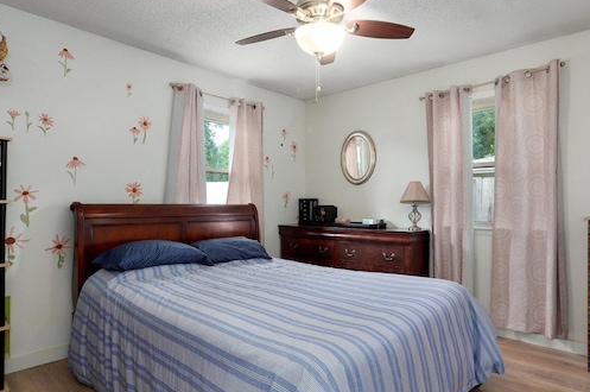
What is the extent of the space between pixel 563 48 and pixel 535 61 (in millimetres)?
198

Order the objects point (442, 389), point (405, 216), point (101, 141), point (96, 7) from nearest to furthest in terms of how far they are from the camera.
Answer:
1. point (442, 389)
2. point (96, 7)
3. point (101, 141)
4. point (405, 216)

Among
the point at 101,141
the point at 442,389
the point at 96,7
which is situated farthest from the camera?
the point at 101,141

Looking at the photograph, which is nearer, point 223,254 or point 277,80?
point 223,254

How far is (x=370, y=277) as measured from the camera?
8.13ft

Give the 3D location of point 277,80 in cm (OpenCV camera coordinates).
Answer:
(-20, -129, 400)

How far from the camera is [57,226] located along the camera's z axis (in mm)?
2751

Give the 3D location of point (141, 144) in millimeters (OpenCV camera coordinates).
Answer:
(-1382, -465, 3239)

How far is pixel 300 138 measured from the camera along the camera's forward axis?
4797 millimetres

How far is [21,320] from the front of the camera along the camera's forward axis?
2.57 meters

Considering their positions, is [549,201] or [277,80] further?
[277,80]

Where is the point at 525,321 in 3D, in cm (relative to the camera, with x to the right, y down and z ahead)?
(195, 106, 302)

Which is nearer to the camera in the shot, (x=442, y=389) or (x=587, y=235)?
(x=442, y=389)

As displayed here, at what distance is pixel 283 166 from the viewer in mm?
4541

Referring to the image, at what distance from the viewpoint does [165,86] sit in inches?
134

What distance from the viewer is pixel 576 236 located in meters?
2.90

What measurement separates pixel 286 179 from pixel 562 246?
114 inches

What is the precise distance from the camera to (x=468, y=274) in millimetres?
3328

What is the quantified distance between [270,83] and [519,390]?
3.57 m

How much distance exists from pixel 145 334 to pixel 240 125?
2585mm

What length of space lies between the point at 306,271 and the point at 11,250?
2114mm

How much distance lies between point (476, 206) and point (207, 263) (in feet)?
8.54

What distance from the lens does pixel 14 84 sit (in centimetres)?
257
